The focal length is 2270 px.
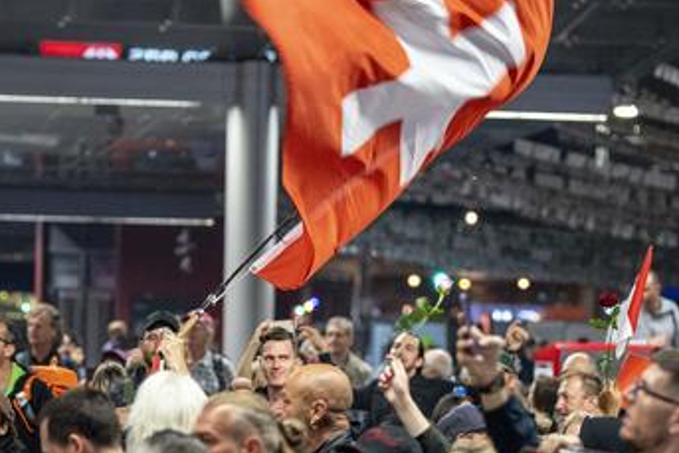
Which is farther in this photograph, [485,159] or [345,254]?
[345,254]

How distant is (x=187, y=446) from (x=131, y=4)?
14.7 meters

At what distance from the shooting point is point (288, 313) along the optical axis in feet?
133

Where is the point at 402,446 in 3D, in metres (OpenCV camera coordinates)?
(0.21, 0.73, 7.55)

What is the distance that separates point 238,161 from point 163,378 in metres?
16.1

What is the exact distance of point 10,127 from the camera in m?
27.8

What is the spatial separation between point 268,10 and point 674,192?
32124 millimetres

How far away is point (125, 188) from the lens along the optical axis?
36500mm

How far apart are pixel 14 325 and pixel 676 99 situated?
15.5 metres

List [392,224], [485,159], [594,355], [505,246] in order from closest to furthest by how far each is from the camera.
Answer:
[594,355] → [485,159] → [392,224] → [505,246]

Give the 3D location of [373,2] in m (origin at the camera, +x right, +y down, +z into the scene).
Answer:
(0.14, -0.93, 9.41)

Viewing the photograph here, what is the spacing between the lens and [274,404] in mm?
10316

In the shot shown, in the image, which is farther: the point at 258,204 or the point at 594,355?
the point at 258,204

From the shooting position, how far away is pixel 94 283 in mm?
47811

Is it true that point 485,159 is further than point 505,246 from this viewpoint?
No

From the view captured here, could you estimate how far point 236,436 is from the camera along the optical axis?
6.89 m

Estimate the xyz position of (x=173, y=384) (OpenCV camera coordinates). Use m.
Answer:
(-0.56, 0.53, 7.58)

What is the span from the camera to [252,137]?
2350 centimetres

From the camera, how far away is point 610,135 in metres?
32.0

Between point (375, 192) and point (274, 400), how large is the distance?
2.03 metres

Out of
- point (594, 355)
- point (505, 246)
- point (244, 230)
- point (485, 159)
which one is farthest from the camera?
point (505, 246)

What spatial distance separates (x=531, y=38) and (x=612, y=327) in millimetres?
3139

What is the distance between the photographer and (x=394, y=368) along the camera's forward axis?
26.7 feet
